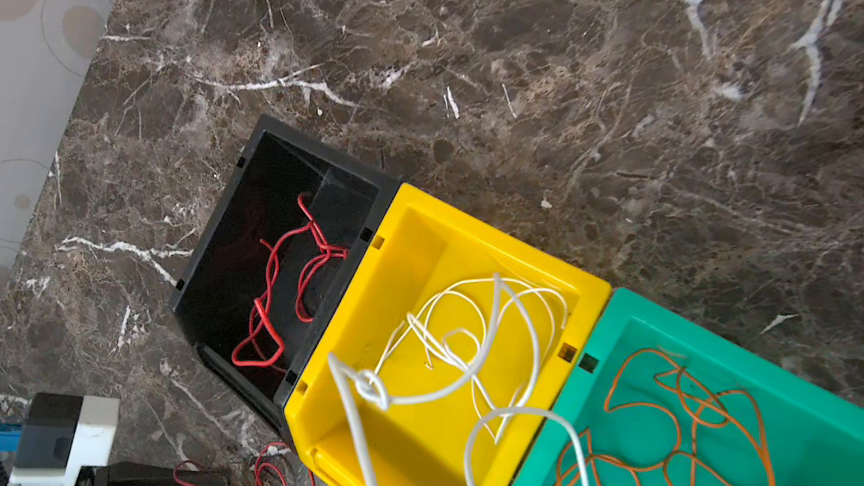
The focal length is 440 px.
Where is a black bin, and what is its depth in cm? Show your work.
Location: (286, 166)
Edges: (226, 382), (325, 145)
Span in the image = √((325 − 226)² + (382 − 145)²) = 257 px
Actual span ≈ 17.8 cm
Depth = focal length × actual span ÷ span in the image = 440 × 17.8 ÷ 257 = 30.5 cm
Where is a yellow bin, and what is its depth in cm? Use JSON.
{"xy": [434, 248], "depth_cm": 29.6}
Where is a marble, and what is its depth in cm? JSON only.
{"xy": [617, 68], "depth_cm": 28.6}
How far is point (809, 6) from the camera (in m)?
0.250
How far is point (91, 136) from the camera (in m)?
0.506
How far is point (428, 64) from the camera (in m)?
0.343
